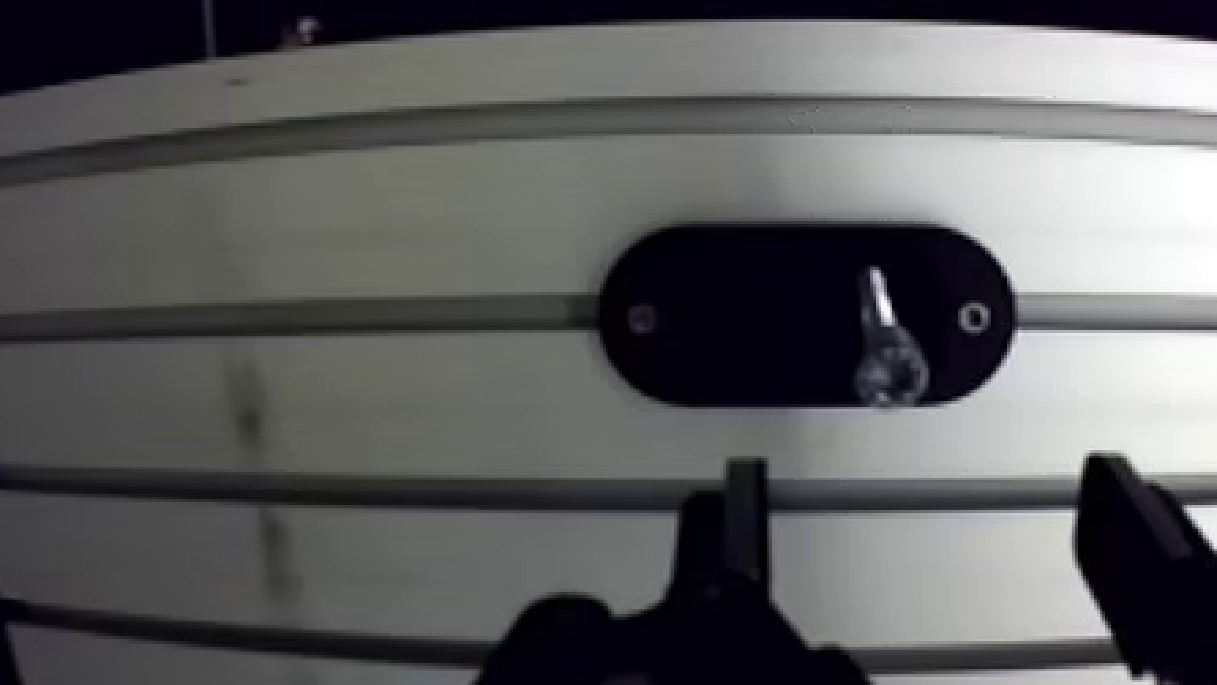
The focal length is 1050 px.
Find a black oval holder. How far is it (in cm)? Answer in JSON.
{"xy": [806, 315], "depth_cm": 25.3}
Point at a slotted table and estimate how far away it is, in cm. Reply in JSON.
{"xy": [413, 416], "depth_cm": 27.6}
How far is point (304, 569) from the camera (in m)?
0.29
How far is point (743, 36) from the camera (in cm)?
25.1
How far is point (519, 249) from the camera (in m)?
0.27
